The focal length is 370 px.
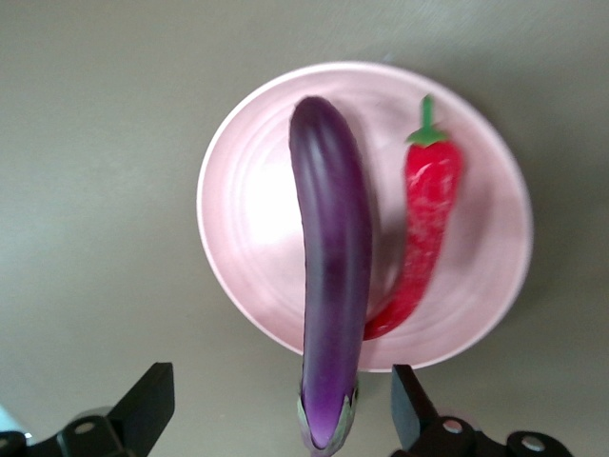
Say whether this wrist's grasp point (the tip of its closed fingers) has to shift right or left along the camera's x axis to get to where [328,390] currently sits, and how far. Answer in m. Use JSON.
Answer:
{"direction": "right", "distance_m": 0.023}

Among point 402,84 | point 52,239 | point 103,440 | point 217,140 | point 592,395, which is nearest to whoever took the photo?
point 103,440

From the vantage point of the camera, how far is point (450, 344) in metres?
0.228

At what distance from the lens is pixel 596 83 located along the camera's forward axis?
0.170 metres

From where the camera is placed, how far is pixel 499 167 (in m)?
0.181

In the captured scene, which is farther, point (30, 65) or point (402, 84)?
point (30, 65)

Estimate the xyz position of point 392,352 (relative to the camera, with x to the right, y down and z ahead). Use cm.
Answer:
(5.7, 8.1, 24.8)

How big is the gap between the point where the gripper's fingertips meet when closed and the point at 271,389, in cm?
19.0

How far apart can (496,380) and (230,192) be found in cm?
22.2

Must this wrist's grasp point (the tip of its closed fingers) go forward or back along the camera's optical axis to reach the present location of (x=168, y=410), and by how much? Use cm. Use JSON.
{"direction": "back", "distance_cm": 1.8}

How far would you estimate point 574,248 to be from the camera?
0.202 m

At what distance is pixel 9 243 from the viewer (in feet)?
1.223

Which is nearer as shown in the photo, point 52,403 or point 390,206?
point 390,206

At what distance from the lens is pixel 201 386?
36.8 cm

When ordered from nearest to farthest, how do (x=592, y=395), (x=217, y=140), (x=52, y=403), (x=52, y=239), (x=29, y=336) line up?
1. (x=217, y=140)
2. (x=592, y=395)
3. (x=52, y=239)
4. (x=29, y=336)
5. (x=52, y=403)

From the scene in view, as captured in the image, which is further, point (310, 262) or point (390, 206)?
point (390, 206)

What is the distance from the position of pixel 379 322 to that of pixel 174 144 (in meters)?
0.186

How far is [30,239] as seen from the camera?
0.359 metres

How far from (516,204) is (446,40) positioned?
0.089 metres

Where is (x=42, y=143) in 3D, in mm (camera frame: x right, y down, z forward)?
(-218, -73, 300)

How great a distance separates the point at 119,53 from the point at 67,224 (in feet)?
0.558

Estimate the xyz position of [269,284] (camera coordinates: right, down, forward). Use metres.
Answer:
(-0.027, 0.037, 0.267)

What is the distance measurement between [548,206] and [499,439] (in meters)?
0.185

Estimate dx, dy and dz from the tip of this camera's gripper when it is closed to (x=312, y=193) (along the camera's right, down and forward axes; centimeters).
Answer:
(1.3, -8.1, 1.6)

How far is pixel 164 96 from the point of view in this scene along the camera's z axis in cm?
24.6

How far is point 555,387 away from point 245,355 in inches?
9.27

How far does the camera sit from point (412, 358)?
0.791 ft
